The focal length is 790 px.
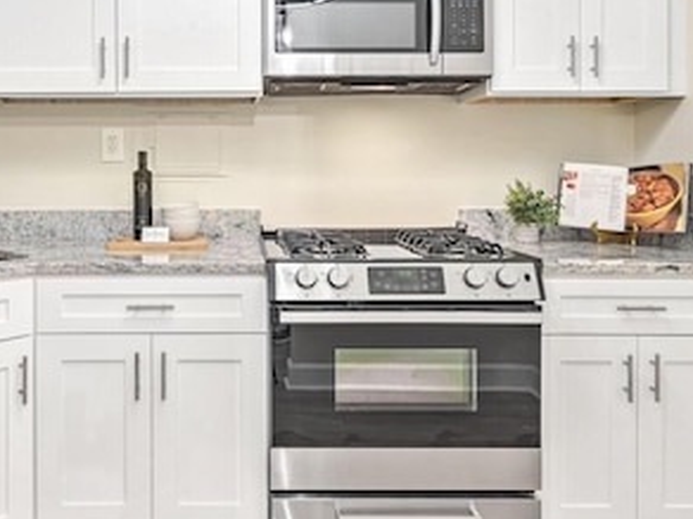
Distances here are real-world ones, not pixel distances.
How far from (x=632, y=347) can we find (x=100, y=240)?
1.80 m

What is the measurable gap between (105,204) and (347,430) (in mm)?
1241

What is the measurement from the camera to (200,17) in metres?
2.50

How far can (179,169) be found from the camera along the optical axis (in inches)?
113

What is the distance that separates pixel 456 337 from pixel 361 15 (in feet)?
3.49

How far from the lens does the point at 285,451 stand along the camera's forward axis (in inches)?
91.6

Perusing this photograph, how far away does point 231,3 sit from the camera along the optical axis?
2514 millimetres

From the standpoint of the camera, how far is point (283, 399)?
2314 millimetres

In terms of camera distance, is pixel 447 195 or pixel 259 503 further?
pixel 447 195

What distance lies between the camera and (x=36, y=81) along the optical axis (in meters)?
2.45

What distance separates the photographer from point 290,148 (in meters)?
2.93

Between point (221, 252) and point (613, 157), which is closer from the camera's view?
point (221, 252)

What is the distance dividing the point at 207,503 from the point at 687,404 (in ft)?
4.73

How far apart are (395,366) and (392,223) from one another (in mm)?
806

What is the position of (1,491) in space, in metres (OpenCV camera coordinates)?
(-0.99, 0.66, 2.20)

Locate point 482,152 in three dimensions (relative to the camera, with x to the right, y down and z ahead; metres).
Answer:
(0.50, -0.41, 3.04)

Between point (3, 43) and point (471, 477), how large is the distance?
6.50ft

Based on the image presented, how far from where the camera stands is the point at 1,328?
7.05ft

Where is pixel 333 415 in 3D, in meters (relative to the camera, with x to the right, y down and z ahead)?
(-0.05, 0.44, 2.33)

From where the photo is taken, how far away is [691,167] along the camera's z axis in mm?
2804
